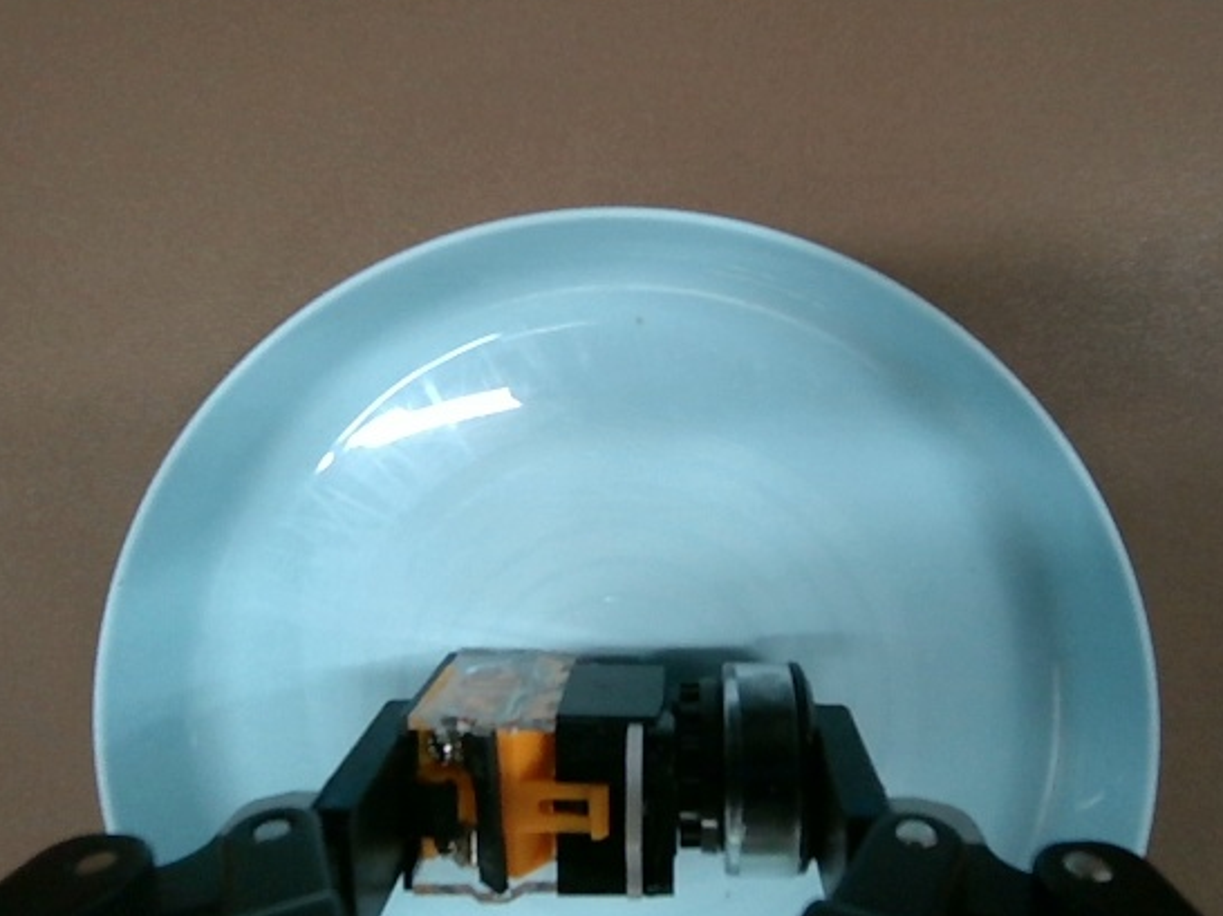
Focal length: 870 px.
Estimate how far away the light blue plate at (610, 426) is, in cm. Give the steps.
Actual span ≈ 16.9 cm
Edges: (131, 531), (1117, 536)
Span in pixels = √((1117 - 131)² + (536 - 531)²) = 986 px
Distance from the camera = focal length · actual span / span in pixels = 870 · 16.9 / 986 = 14.9 cm
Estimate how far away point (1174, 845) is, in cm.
16.9
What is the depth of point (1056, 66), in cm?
15.8
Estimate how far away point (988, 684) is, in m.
0.160
